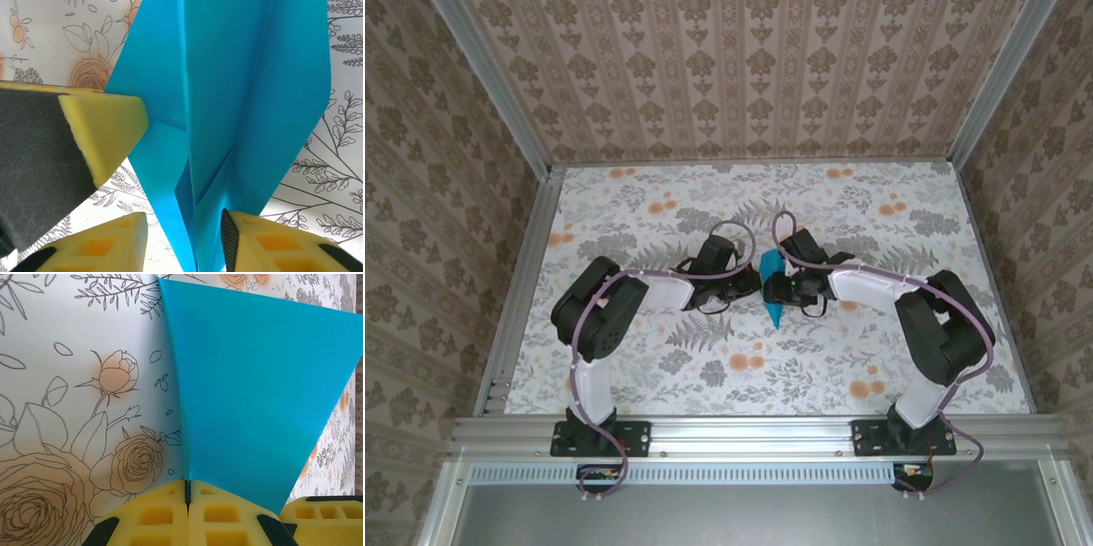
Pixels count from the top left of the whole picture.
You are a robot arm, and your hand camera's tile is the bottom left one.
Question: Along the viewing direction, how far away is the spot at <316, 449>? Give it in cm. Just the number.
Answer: 29

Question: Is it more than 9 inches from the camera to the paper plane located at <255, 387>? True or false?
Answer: False.

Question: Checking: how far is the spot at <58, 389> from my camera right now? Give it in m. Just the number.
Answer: 0.07

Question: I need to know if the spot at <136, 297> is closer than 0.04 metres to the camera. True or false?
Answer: False.

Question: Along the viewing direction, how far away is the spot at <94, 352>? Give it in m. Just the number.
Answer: 0.08

